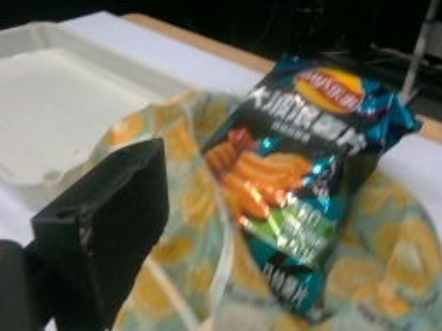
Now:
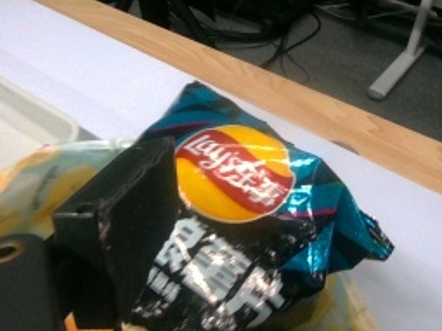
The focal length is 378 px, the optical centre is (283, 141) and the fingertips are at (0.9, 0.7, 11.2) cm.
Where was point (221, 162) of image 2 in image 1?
[322, 83]
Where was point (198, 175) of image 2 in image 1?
[310, 89]
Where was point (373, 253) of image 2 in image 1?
[411, 127]
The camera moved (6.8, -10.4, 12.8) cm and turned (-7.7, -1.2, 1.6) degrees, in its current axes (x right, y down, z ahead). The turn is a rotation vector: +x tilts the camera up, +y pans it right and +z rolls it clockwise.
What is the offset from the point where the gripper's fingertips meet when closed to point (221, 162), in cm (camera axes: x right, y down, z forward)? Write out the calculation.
Same point in image 1: (322, 83)
Lens distortion: small
With the camera's turn undone = (322, 83) rotated by (7.7, 1.2, -1.6) degrees = (329, 28)
Disparity in y = 28 - 162 = -134 px
Pixels from centre = 28 - 141 = -113 px
Depth = (focal length * move down - pixels from centre * move ahead) / disparity = (378 * (-10.4) - (-113) * 12.8) / (-134) = (-3931.2 - (-1446.4)) / (-134) = -2484.8 / (-134) = 18.5 cm
Right of the camera = (x - centre x) * depth / focal length = (221 - 283) * 18.5 / 378 = -3.0 cm
Down from the camera = (y - centre y) * depth / focal length = (162 - 141) * 18.5 / 378 = 1.0 cm
From the fingertips = (right, down, depth) - fingertips = (-3.0, 1.0, 18.5) - (0.9, 0.7, 11.2) = (-3.9, 0.3, 7.3) cm
Between the fingers? no
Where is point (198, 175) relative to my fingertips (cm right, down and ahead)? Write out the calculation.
Same point in image 1: (310, 89)
Lens distortion: small
With the camera's turn undone = (310, 89) rotated by (7.7, 1.2, -1.6) degrees = (317, 35)
Disparity in y = 35 - 175 = -140 px
Pixels from centre = 35 - 141 = -106 px
Depth = (focal length * move down - pixels from centre * move ahead) / disparity = (378 * (-10.4) - (-106) * 12.8) / (-140) = (-3931.2 - (-1356.8)) / (-140) = -2574.4 / (-140) = 18.4 cm
Right of the camera = (x - centre x) * depth / focal length = (198 - 283) * 18.4 / 378 = -4.1 cm
Down from the camera = (y - centre y) * depth / focal length = (175 - 141) * 18.4 / 378 = 1.7 cm
From the fingertips = (right, down, depth) - fingertips = (-4.1, 1.7, 18.4) - (0.9, 0.7, 11.2) = (-5.0, 1.0, 7.2) cm
Between the fingers? no
